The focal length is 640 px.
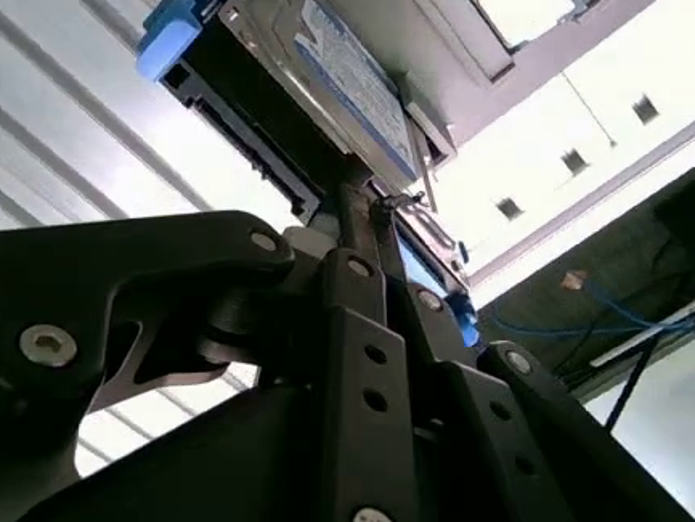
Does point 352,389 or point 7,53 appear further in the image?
point 7,53

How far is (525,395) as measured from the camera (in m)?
0.110

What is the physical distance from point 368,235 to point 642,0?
21.7 cm

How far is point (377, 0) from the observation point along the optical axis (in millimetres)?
280

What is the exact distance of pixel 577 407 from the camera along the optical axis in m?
0.112

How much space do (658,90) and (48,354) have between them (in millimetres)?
317

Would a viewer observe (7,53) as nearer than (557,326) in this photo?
Yes

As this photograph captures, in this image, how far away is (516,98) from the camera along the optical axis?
0.305 meters

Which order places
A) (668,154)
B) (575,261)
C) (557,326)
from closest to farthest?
(668,154) → (575,261) → (557,326)

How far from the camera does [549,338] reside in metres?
1.428

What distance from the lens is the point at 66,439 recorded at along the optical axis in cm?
7.3

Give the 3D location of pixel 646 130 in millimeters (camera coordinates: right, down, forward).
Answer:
(148, -64, 323)

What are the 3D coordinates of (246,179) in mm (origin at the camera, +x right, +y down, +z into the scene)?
(-53, -43, 331)

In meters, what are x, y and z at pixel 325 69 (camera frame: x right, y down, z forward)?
(-0.007, -0.057, 0.191)

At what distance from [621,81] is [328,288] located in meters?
0.259

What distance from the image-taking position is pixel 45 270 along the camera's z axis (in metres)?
0.082

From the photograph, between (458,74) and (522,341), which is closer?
(458,74)

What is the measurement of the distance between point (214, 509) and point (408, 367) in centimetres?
4.9

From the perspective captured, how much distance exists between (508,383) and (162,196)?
0.858 feet

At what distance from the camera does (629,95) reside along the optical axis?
0.314m

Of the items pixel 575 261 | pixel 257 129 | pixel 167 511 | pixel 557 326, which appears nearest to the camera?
pixel 167 511

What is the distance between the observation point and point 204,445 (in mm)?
73

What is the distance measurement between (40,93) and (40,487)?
0.284 meters
